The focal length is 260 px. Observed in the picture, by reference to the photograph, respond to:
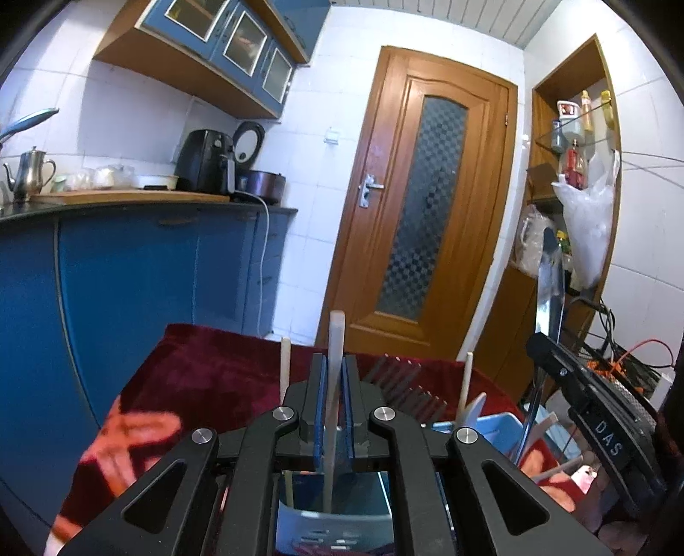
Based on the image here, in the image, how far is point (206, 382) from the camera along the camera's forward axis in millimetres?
288

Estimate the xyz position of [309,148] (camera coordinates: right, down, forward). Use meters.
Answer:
(-0.151, -0.807, 1.313)

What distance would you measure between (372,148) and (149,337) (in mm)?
1298

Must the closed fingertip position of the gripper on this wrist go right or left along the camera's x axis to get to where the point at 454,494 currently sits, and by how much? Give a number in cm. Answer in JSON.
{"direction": "right", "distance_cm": 3.2}

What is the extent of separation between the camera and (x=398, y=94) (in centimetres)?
111.6

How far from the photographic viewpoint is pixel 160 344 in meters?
0.331

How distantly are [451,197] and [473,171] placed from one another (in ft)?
0.676

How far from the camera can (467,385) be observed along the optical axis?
0.155 meters

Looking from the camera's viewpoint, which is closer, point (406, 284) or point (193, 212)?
point (193, 212)

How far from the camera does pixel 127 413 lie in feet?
0.631

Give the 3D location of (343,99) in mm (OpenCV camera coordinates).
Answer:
(42, -1089, 1197)

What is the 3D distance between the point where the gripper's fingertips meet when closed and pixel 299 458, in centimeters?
6.9

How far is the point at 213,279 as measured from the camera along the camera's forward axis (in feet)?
2.843

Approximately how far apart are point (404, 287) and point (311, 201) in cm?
69.7

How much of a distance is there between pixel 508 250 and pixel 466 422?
1.366 metres

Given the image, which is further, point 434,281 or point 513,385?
point 434,281

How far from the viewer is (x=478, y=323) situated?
136.5cm

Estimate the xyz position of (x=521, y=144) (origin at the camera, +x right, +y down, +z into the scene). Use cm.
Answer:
(106.2, -85.1, 105.4)

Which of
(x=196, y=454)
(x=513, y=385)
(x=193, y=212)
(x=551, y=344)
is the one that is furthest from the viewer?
(x=513, y=385)

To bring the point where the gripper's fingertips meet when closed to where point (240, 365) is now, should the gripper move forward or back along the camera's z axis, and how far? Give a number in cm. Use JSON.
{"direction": "forward", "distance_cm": 21.1}

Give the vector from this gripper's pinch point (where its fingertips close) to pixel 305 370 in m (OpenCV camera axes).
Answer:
(-0.045, 0.078, 0.240)

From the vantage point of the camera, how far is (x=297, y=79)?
1196 mm

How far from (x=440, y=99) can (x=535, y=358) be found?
1.530 metres

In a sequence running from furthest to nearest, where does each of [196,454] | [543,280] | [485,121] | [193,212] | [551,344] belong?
1. [485,121]
2. [193,212]
3. [543,280]
4. [551,344]
5. [196,454]

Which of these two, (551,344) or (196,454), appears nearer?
(196,454)

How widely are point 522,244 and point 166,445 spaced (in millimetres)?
1395

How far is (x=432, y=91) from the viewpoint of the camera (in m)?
1.074
